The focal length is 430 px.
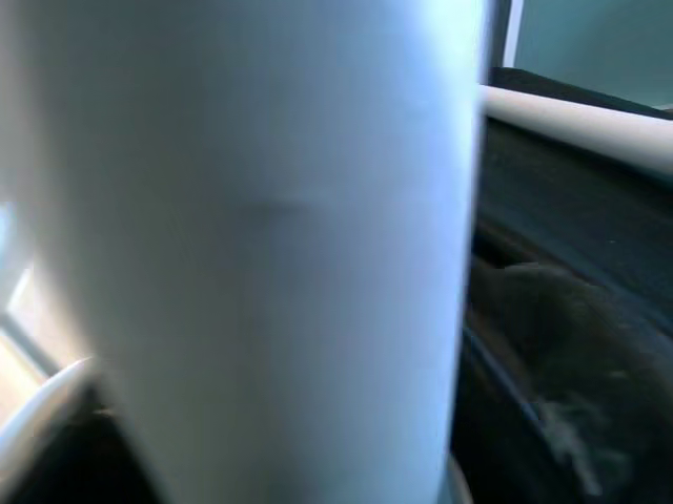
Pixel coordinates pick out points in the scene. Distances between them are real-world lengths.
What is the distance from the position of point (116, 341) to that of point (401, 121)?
57 millimetres

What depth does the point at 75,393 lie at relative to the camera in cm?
5.7

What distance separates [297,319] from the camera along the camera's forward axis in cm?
5.8

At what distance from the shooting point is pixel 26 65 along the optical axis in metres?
0.07

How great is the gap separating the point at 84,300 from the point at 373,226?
0.05 metres

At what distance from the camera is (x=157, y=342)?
6.2 centimetres

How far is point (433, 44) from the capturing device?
75 mm

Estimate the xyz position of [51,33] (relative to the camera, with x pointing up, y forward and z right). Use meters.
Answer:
(0.032, 0.063, -0.043)

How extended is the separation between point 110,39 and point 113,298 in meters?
0.04

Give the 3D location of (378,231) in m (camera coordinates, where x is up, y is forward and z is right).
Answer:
(0.002, 0.063, 0.006)

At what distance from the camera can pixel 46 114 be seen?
0.236 feet

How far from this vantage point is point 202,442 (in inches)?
2.34

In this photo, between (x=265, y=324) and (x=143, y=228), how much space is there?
0.02m

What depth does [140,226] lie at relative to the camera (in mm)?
61

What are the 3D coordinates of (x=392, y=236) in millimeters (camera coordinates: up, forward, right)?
(2, 65, 8)

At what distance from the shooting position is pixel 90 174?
65mm

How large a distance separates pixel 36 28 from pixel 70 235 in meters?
0.03

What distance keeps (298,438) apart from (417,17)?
6.7 centimetres
